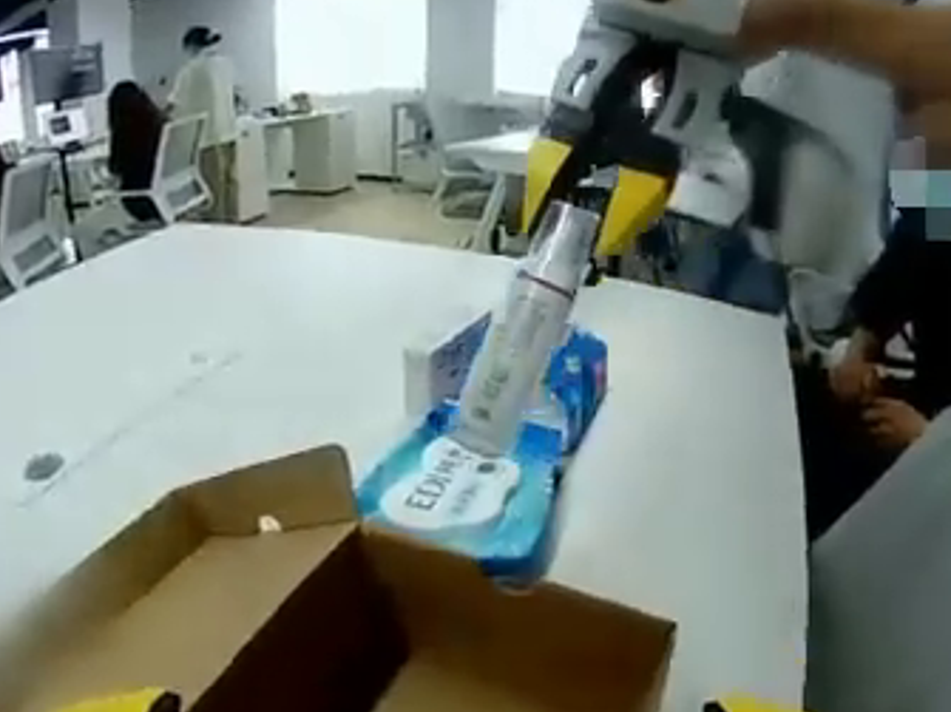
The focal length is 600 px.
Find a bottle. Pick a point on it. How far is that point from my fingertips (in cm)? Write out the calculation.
Where the fingertips would meet: at (431, 657), depth ≈ 12.4 cm
Bottle: at (523, 338), depth ≈ 25.5 cm
Forward = object depth - fingertip depth = 25.5 - 12.4 = 13.1 cm
Right of the fingertips ≈ 3.7 cm
Down from the fingertips ≈ -8.9 cm
Total distance = √(forward² + right² + down²) = √(13.1² + 3.7² + (-8.9)²) = 16.3 cm
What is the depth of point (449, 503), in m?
0.369
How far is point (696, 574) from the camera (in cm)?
36.5
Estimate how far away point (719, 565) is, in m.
0.371
